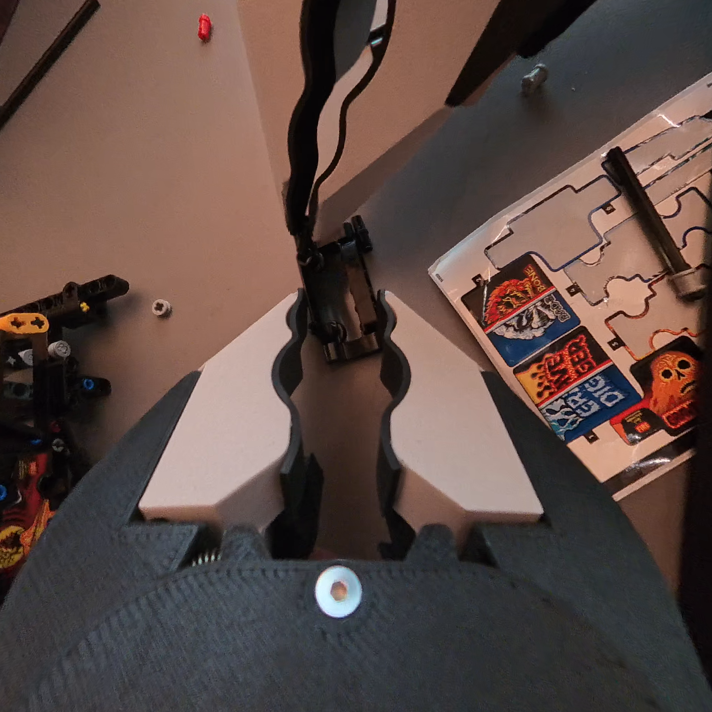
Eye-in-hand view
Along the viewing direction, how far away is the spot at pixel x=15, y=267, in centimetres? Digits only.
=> 18.4
